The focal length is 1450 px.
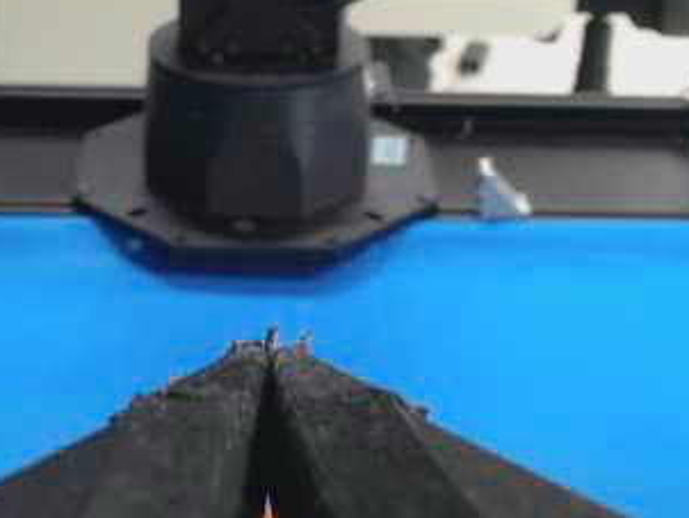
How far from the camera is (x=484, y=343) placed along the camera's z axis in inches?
28.52

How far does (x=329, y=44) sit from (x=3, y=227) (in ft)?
0.72

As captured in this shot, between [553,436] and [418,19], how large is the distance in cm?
88.3

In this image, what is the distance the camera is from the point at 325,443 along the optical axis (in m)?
0.11

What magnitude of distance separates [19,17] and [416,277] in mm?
714

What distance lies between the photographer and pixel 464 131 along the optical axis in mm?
953

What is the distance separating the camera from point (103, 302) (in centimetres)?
74.2

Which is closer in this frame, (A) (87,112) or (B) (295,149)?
(B) (295,149)

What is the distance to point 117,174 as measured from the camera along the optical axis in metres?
0.84

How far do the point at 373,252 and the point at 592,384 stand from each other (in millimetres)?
162

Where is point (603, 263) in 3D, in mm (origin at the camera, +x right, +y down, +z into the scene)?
(140, 3, 804)

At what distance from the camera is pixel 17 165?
88.3cm

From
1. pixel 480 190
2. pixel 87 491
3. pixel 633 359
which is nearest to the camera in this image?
pixel 87 491

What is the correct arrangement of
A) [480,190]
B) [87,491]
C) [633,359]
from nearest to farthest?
[87,491] < [633,359] < [480,190]

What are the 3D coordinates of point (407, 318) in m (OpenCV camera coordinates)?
(0.032, 0.030, 0.742)

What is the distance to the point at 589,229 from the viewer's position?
841mm

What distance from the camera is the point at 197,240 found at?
772 millimetres

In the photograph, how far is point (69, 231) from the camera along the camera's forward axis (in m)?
0.81

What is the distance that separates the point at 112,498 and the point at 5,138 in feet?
2.80

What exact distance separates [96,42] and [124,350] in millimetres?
734

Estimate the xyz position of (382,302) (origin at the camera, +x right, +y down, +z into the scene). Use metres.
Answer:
(0.019, 0.022, 0.756)
